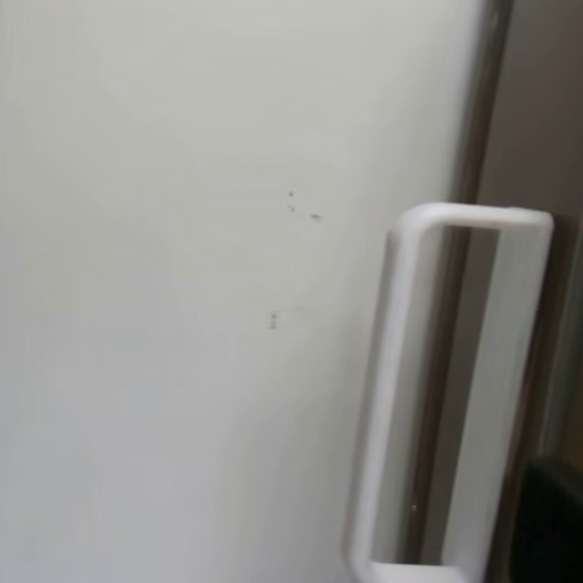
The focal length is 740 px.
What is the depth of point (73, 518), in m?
0.27
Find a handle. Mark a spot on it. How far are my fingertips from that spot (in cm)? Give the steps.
Where the fingertips would meet: at (224, 477), depth ≈ 12.0 cm
Handle: at (526, 230), depth ≈ 17.7 cm
Ahead = object depth - fingertip depth = 17.7 - 12.0 = 5.7 cm
Right of the fingertips ≈ 7.3 cm
Down from the fingertips ≈ -4.5 cm
Distance = √(ahead² + right² + down²) = √(5.7² + 7.3² + (-4.5)²) = 10.3 cm
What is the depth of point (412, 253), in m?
0.17
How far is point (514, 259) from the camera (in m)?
0.18
